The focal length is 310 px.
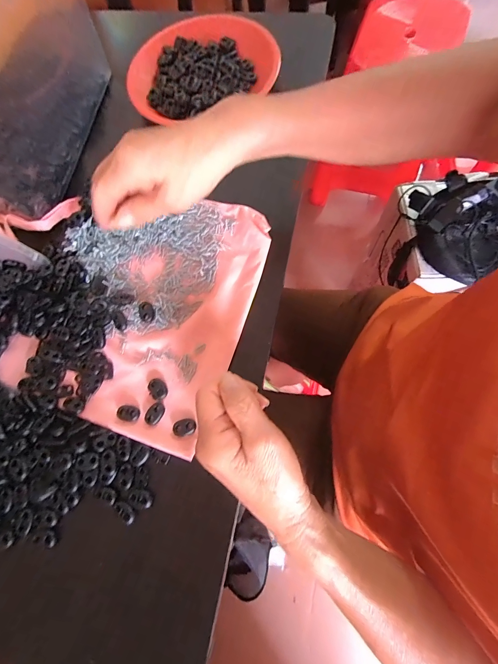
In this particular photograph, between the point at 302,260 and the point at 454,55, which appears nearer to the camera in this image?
the point at 454,55

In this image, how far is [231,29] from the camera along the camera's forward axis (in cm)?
40.8

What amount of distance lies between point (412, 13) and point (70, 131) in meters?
0.940

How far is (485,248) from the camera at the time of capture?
60.8 cm

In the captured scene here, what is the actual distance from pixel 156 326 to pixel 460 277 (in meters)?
0.579

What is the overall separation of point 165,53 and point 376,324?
1.506 ft

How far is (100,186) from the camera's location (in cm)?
24.4

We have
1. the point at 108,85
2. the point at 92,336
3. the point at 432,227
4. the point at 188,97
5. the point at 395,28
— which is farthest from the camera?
the point at 395,28

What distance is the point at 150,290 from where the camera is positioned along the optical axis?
333 millimetres

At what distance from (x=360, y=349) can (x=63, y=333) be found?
1.127ft

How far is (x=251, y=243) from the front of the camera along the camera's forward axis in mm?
326

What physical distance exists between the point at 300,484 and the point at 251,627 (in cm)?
121.4

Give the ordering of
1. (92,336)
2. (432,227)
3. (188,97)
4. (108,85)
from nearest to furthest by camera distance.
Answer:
(92,336)
(188,97)
(108,85)
(432,227)

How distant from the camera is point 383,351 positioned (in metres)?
0.363

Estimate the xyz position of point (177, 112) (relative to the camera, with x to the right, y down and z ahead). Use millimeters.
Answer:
(-88, -271, 373)

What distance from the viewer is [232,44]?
413mm

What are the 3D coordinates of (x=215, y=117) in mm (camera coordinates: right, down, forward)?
(-26, -166, 233)

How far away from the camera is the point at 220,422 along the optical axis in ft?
0.724

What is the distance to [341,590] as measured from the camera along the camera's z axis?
0.218m

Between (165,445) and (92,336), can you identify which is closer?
(165,445)

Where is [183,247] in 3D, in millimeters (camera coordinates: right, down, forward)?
(-72, -94, 339)

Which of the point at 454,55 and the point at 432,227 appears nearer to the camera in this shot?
the point at 454,55

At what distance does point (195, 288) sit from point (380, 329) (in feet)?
0.755
